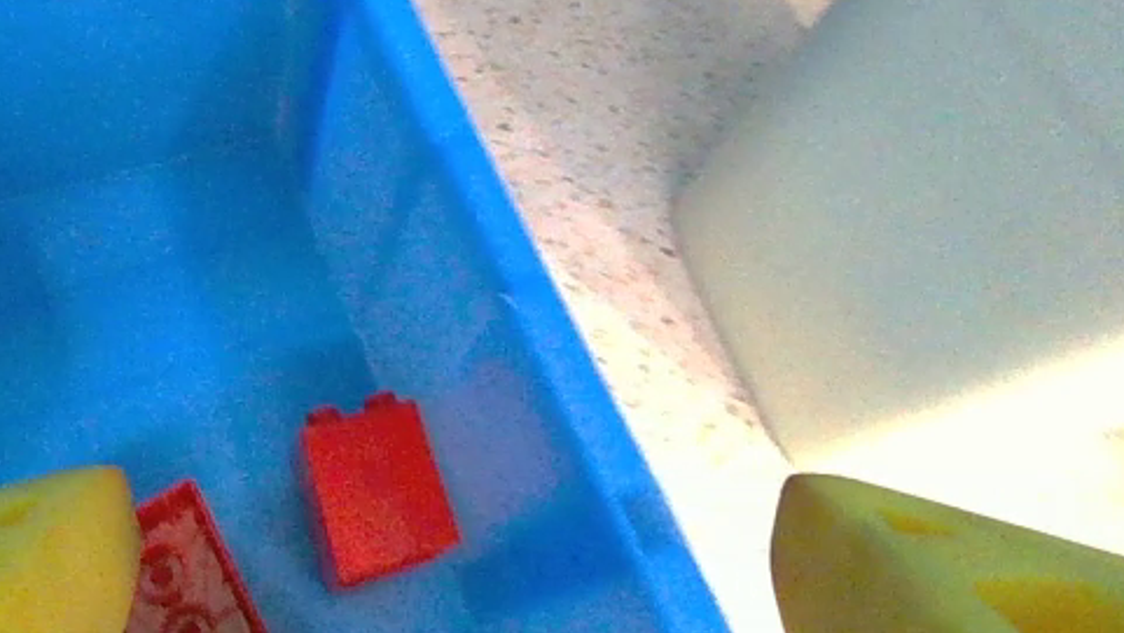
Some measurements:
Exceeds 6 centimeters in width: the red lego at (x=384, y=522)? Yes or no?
No

